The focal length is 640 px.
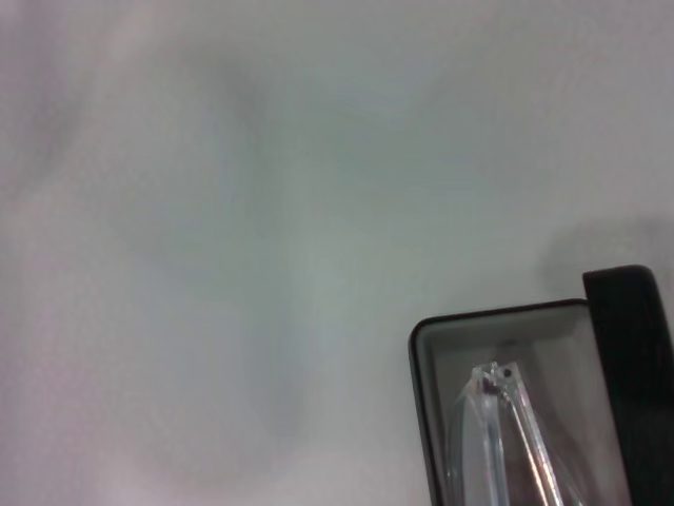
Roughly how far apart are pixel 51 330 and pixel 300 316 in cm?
9.6

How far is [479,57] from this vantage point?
26.0 centimetres

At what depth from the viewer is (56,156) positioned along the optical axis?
264 millimetres

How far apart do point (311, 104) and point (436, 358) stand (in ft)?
0.373

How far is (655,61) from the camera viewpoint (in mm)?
256

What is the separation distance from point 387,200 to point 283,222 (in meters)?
0.041

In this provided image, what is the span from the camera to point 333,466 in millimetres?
228

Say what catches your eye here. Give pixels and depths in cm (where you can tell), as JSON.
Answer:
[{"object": "glasses", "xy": [506, 423]}, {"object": "case", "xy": [495, 349], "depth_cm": 22.8}]

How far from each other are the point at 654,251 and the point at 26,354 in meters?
0.238

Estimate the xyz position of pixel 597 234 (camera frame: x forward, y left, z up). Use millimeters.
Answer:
(239, -94, 8)

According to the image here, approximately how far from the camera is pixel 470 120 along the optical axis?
0.253 meters

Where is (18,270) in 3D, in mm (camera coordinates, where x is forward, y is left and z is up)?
(254, 128, -6)

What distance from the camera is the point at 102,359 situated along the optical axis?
0.799 ft

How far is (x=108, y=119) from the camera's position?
0.874ft

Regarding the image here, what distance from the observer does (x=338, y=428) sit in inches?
9.10
